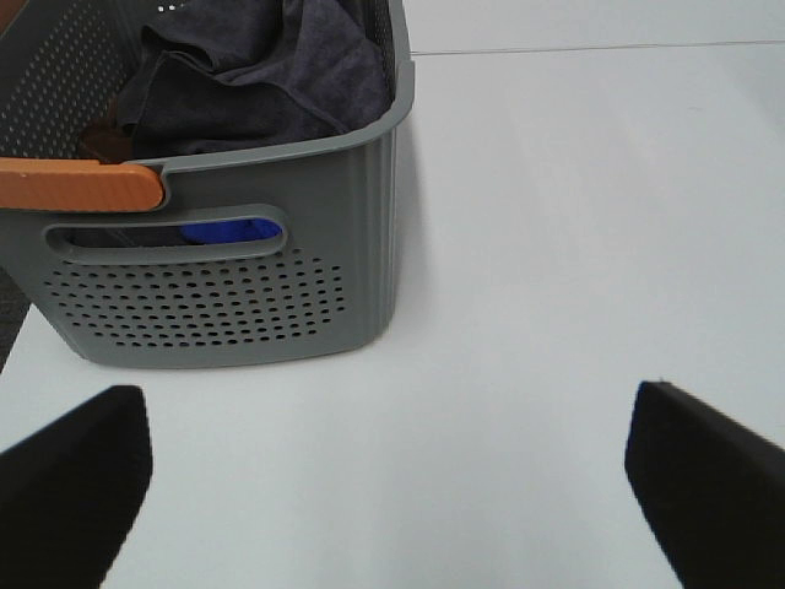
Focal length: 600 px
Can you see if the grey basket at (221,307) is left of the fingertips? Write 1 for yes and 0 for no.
1
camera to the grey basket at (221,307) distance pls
36.2 centimeters
